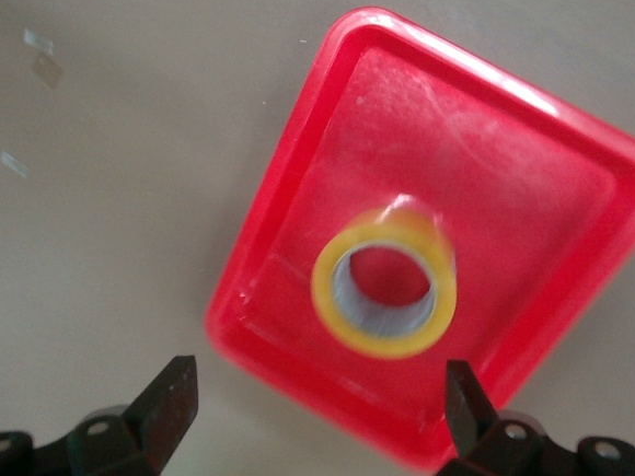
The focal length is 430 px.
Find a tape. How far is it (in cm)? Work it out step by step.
Position in the image: (376, 328)
Opposite edges: (383, 210), (383, 358)
Size in pixels = 358 - 210 = 148 px
Physical size: about 11.9 cm
Distance = focal length * physical size / size in pixels = 430 * 11.9 / 148 = 34.6 cm
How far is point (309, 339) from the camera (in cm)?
41.1
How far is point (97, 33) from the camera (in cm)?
37.9
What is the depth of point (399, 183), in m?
0.350
